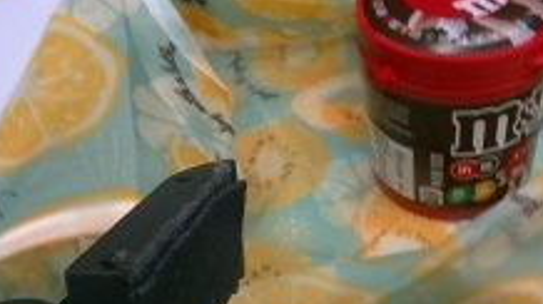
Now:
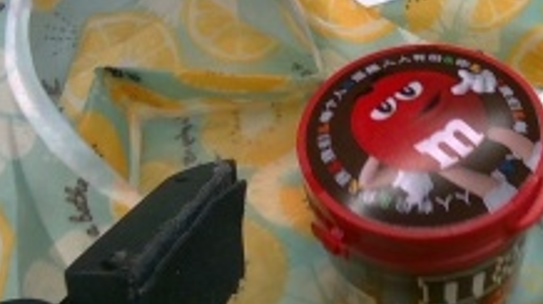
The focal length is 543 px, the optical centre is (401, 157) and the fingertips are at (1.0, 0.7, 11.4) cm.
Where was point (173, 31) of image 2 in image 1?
out of view
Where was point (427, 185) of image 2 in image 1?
[463, 27]
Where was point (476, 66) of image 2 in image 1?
out of view
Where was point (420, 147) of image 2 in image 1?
[457, 3]
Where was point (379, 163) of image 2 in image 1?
[424, 13]
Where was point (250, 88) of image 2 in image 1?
[299, 14]
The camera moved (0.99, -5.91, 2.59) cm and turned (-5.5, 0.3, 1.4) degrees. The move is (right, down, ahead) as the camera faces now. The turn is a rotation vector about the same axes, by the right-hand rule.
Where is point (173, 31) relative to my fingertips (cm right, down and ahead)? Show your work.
Match in image 1: out of view, so can't triangulate
Depth by eye ≈ 22.7 cm
Right of the camera = (x - centre x) · depth / focal length = (173 - 401) · 22.7 / 543 = -9.5 cm
Down from the camera = (y - centre y) · depth / focal length = (31 - 157) · 22.7 / 543 = -5.3 cm
From the fingertips = (right, down, depth) - fingertips = (-9.5, -5.3, 22.7) - (1.0, 0.7, 11.4) = (-10.5, -6.0, 11.3) cm
Is that point where the fingertips would close? no
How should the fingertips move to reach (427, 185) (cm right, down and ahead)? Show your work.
Match in image 1: (463, 27)
Lens distortion: small
With the camera's turn undone = (463, 27) rotated by (5.5, -0.3, -1.4) degrees = (458, -31)
Parallax in y = -31 - 185 = -216 px
Pixels from centre = -31 - 157 = -188 px
Depth = (focal length · move down - pixels from centre · move ahead) / parallax = (543 · (-5.91) - (-188) · 2.59) / (-216) = (-3209.13 - (-486.92)) / (-216) = -2722.21 / (-216) = 12.6 cm
Right of the camera = (x - centre x) · depth / focal length = (427 - 401) · 12.6 / 543 = 0.6 cm
Down from the camera = (y - centre y) · depth / focal length = (185 - 157) · 12.6 / 543 = 0.6 cm
From the fingertips = (right, down, depth) - fingertips = (0.6, 0.6, 12.6) - (1.0, 0.7, 11.4) = (-0.4, -0.1, 1.2) cm
Is that point where the fingertips would close? maybe
